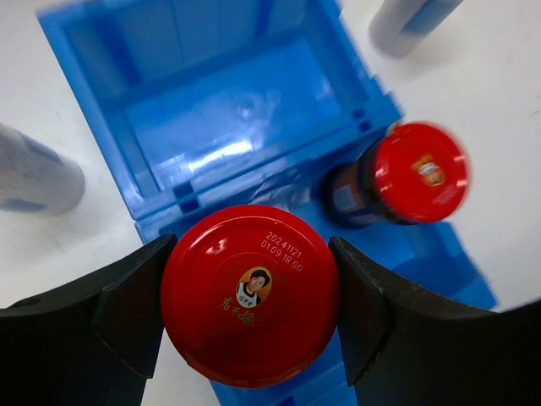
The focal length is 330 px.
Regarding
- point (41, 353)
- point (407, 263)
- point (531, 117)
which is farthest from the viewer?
point (531, 117)

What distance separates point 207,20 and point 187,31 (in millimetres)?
20

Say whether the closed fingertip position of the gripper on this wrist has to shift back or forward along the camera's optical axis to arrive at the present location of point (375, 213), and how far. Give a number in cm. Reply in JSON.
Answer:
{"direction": "forward", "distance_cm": 8.8}

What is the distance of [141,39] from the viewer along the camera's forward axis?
0.267m

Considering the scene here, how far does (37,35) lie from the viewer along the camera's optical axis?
1.056 feet

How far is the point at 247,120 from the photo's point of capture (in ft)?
1.114

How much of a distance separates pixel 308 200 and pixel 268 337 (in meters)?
0.230

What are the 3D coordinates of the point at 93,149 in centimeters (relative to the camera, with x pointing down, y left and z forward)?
(-5.5, 16.5, 31.8)

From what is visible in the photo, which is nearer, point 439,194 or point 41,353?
point 41,353

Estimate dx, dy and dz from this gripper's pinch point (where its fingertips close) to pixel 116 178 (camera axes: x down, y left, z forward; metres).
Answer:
(-0.034, 0.089, 0.061)

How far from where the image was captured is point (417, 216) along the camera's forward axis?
207mm

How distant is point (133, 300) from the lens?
0.331ft

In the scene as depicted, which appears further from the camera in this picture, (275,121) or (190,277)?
(275,121)

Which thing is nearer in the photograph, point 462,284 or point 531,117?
point 462,284

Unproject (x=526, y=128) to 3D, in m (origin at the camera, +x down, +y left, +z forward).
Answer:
(-0.092, -0.307, 0.385)

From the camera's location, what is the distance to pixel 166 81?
1.088 ft

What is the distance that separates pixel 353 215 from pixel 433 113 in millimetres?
187

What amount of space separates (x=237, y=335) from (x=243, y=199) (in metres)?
0.138

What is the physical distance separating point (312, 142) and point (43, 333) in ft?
0.647

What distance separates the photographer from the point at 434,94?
0.373m

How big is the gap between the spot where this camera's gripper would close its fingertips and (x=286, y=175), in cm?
11.6

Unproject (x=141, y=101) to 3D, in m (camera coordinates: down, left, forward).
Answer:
(-0.103, 0.121, 0.326)

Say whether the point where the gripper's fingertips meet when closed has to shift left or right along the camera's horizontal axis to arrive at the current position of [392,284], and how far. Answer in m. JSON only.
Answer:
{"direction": "right", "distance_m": 0.040}

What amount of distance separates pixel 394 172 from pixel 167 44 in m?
0.220

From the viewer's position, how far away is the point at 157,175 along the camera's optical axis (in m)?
0.320

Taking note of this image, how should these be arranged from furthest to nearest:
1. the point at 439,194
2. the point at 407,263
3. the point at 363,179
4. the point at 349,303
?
1. the point at 407,263
2. the point at 363,179
3. the point at 439,194
4. the point at 349,303

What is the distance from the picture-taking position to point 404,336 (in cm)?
6.8
